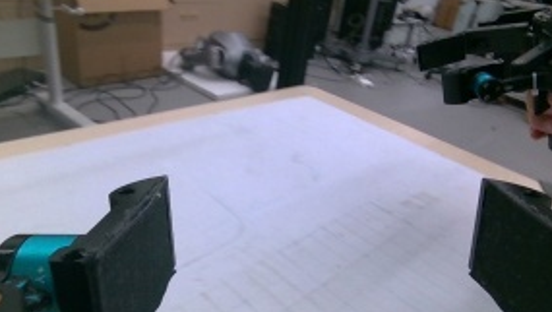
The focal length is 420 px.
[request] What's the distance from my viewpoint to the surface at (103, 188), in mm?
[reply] about 401 mm
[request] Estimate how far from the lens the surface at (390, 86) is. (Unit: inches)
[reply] about 135.5 in
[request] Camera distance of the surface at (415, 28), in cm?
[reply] about 424.2 cm
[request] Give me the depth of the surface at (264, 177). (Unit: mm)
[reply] about 464 mm
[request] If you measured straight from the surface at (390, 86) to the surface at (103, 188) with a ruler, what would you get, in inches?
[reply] about 129.3 in
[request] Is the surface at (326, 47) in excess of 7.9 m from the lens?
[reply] nope
